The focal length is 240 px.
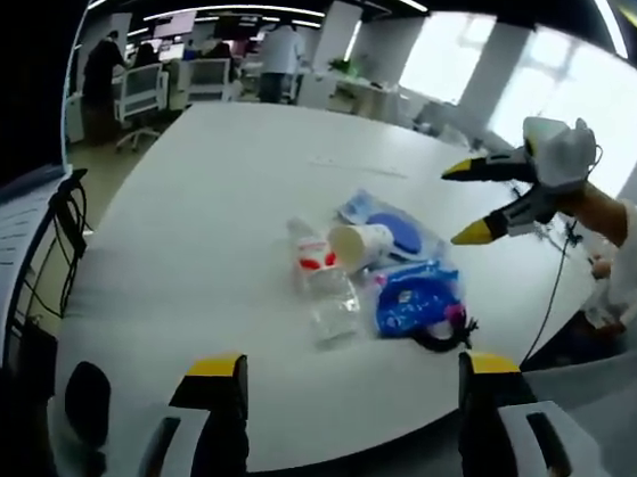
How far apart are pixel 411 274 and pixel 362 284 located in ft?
0.234

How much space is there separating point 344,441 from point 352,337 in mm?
128

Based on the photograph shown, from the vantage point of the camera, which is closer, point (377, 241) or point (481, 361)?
point (481, 361)

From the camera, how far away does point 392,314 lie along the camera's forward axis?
29.2cm

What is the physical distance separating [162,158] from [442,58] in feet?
13.028

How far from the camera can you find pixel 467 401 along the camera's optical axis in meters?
0.066

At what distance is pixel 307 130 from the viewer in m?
0.767

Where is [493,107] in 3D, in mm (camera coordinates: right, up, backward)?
(1939, 1573, -1936)

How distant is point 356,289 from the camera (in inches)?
13.00

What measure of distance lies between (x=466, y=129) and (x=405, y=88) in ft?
5.756

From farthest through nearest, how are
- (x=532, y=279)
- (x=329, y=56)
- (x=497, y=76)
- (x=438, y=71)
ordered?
(x=329, y=56), (x=438, y=71), (x=497, y=76), (x=532, y=279)

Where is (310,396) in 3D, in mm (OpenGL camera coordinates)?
(-12, -163, -213)

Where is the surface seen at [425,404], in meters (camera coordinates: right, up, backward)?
(0.123, -0.197, -0.216)

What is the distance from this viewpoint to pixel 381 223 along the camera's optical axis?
1.426ft

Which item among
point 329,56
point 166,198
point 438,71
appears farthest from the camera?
point 329,56

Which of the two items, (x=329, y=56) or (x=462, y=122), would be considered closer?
(x=462, y=122)

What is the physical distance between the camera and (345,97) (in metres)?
3.982

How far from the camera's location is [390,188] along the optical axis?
0.574m

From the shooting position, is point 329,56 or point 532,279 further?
point 329,56

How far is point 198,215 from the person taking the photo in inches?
14.66

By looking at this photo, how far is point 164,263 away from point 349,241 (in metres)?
0.261

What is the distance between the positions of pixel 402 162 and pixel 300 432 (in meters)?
0.777

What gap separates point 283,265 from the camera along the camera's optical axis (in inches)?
13.16
